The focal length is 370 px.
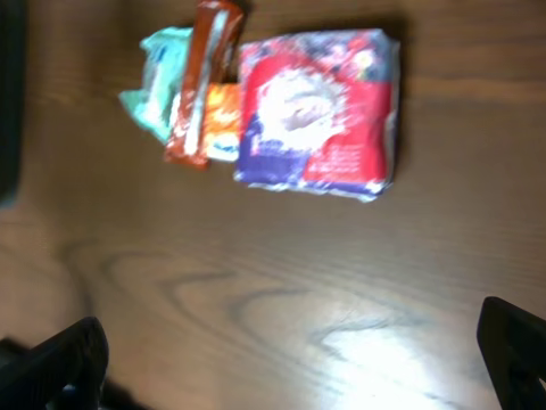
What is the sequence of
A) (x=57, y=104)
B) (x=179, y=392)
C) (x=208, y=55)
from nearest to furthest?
(x=208, y=55) < (x=179, y=392) < (x=57, y=104)

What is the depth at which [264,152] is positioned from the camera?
0.310m

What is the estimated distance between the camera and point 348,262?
1.108 feet

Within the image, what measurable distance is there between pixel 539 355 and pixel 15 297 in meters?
0.722

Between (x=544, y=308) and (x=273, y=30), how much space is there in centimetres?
33.5

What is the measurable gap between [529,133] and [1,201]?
67.5cm

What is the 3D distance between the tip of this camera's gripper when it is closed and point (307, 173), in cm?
20.8

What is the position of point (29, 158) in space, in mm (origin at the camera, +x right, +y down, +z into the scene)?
(-373, -71, 568)

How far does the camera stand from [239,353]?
0.400m

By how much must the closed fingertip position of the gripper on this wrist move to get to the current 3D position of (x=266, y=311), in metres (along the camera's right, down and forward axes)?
(-0.008, 0.075, 0.286)

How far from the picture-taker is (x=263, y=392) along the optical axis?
0.388 m

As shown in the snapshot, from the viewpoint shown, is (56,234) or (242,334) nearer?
(242,334)

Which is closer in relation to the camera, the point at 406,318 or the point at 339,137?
the point at 339,137

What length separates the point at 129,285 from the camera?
476 mm

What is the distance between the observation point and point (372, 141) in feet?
0.893

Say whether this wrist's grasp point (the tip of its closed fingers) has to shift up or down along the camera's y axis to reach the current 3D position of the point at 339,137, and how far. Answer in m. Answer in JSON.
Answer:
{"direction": "up", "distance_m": 0.085}

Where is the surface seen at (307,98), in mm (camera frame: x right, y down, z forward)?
(26, -80, 278)

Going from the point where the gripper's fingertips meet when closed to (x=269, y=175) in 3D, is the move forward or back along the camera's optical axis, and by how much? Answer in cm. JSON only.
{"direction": "forward", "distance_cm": 21.9}

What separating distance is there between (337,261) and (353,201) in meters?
0.058

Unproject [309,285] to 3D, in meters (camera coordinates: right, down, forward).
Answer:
(0.036, 0.078, 0.358)

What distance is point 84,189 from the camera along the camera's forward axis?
0.509 metres

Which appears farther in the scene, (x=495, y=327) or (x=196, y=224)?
(x=196, y=224)

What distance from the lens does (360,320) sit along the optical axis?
335mm

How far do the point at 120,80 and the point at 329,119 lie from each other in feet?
1.046

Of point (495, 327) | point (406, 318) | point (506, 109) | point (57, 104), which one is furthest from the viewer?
point (57, 104)

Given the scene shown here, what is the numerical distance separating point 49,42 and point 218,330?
1.547 ft

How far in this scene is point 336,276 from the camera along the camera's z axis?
34.5 centimetres
